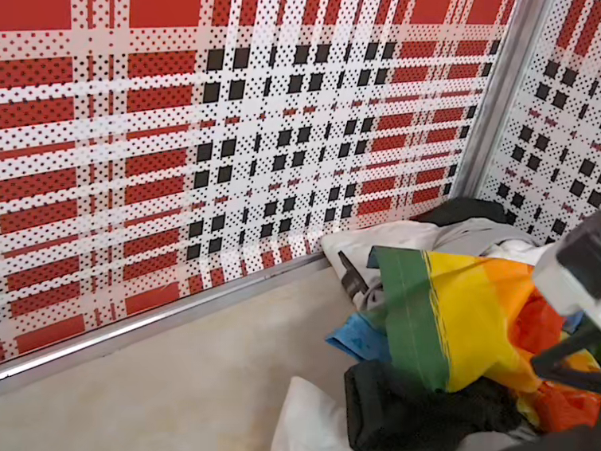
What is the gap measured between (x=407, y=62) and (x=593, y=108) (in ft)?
0.945

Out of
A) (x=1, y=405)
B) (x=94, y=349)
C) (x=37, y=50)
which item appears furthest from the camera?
(x=94, y=349)

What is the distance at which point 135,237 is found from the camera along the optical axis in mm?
610

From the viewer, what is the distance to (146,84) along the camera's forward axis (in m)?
0.511

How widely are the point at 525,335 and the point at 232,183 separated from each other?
364 mm

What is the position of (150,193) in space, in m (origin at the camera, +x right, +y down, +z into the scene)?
(-0.160, -0.033, 0.588)

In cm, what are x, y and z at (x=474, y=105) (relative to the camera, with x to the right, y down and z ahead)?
(28.7, -18.3, 85.9)

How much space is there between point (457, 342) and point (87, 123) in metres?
0.381

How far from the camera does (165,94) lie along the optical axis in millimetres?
530

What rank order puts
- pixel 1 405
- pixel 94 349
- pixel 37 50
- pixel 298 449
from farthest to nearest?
pixel 94 349 → pixel 1 405 → pixel 298 449 → pixel 37 50

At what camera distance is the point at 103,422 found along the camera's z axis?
51.3 centimetres

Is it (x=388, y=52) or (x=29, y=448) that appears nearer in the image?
(x=29, y=448)

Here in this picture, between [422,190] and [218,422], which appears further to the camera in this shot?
[422,190]

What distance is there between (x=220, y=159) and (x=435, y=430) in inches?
13.98

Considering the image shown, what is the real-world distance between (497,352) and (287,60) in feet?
1.176

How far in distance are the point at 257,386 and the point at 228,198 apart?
0.214m

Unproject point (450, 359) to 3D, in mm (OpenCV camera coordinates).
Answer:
(131, 109, 460)

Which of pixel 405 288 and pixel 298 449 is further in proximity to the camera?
pixel 405 288

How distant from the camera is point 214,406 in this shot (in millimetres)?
546

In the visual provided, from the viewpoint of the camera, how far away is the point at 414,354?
474mm

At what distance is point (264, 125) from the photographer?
0.631 metres

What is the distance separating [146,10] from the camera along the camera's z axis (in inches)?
18.54

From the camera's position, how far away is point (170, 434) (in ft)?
1.686
